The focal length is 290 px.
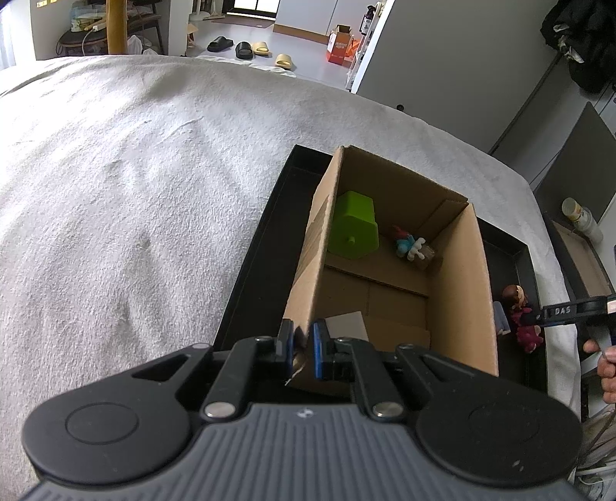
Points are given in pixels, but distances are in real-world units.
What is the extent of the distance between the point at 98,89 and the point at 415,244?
2.116 ft

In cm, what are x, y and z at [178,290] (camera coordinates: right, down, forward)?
(-11.3, 2.9, 24.1)

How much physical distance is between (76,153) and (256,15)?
2.999 m

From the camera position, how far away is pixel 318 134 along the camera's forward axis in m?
0.437

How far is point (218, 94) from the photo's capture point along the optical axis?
1.474 feet

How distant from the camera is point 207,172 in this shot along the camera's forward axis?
33.4 centimetres

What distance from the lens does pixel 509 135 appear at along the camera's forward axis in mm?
1246

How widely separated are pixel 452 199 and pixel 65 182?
1.562 ft

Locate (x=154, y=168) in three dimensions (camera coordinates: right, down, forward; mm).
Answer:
(-191, -114, 319)

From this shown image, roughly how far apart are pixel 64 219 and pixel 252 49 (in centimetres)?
189.9

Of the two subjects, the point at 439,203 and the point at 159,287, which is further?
the point at 439,203

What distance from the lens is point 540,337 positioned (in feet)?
0.930

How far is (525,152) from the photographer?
1106 millimetres

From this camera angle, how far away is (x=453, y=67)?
1.082 m

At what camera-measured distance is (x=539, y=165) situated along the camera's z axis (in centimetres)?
99.7

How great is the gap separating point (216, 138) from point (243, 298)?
0.257 meters

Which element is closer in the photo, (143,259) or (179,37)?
(143,259)

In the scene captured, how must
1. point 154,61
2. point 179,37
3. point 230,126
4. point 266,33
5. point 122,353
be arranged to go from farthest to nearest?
point 266,33 > point 179,37 > point 154,61 > point 230,126 > point 122,353

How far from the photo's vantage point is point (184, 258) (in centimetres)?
25.9

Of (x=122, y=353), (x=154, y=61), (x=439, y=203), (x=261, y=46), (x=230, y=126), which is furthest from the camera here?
(x=261, y=46)

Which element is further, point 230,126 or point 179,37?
point 179,37

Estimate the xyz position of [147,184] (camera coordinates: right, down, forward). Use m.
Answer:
(-0.189, -0.089, 0.302)

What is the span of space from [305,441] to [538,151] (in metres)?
1.622
